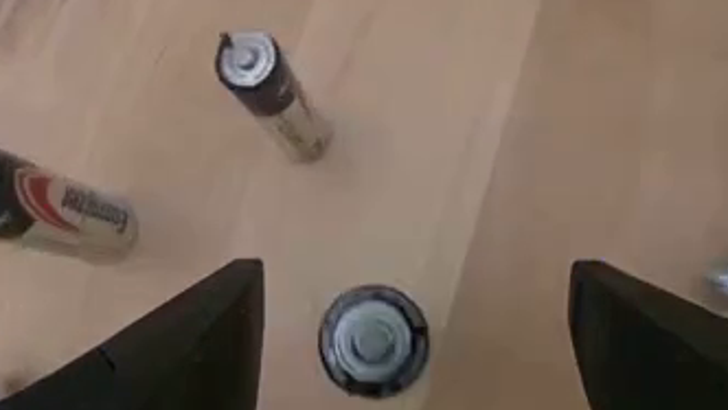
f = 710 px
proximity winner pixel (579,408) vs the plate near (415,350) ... not found
